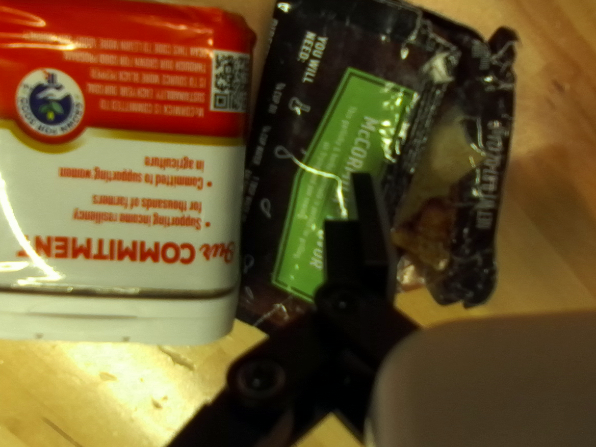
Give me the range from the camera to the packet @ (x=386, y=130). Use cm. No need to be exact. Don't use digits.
Fifteen centimetres

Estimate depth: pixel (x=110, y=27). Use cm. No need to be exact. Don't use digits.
Twelve centimetres

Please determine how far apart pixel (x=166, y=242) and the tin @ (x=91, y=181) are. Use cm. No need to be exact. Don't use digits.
Two centimetres

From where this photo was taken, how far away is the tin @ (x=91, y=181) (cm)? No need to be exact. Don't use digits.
Twelve centimetres

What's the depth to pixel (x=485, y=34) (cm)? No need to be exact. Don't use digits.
Seventeen centimetres

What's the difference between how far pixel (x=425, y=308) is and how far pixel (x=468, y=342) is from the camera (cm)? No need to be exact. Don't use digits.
Eleven centimetres

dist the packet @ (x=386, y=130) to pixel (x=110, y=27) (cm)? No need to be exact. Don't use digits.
Eight centimetres

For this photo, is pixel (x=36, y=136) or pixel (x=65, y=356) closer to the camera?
Pixel (x=36, y=136)

